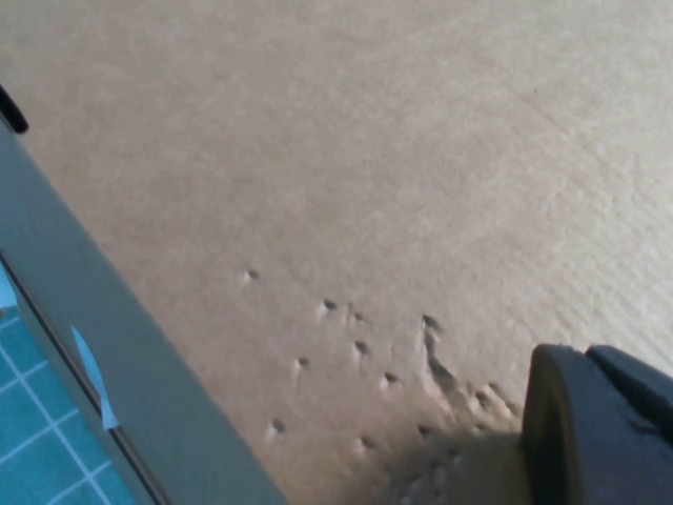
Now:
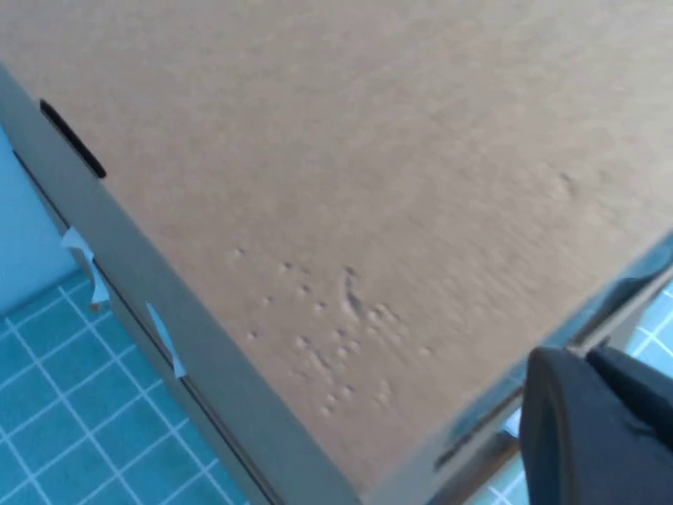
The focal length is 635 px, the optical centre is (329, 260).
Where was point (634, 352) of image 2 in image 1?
hidden
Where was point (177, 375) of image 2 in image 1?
[106, 424]
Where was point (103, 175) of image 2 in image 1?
[23, 128]
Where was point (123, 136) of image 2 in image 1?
[61, 72]
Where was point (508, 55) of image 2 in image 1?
[614, 27]
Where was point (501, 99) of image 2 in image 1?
[614, 83]
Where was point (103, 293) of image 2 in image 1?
[9, 296]
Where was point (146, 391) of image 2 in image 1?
[57, 423]
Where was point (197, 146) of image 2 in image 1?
[181, 101]
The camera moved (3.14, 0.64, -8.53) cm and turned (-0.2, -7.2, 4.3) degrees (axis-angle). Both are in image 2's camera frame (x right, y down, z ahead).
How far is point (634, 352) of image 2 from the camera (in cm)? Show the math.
Match in image 1: hidden, so can't triangulate
Depth ≈ 50.6 cm
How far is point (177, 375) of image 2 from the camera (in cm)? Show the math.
Match in image 1: (106, 424)
Lens distortion: small
With the camera's turn undone = (106, 424) rotated by (0.2, 7.2, -4.3) degrees = (205, 429)
Shift in y = 429 - 375 = 54 px
Pixels from centre = 429 - 260 = 169 px
Depth = (focal length · move down - pixels from centre · move ahead) / shift = (635 · 0.64 - 169 · (-8.53)) / 54 = (406.4 - (-1441.57)) / 54 = 1847.97 / 54 = 34.2 cm
